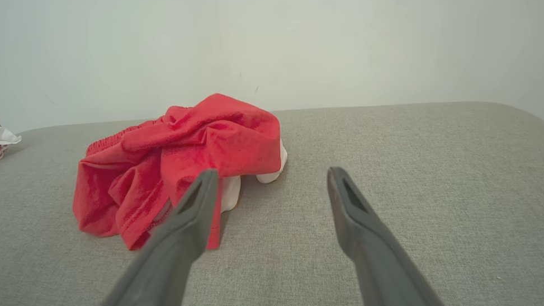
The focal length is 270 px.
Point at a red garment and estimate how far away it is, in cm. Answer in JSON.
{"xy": [141, 165], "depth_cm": 24.1}
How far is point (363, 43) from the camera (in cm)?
59.7
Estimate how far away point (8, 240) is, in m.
0.271
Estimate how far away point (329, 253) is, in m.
0.225
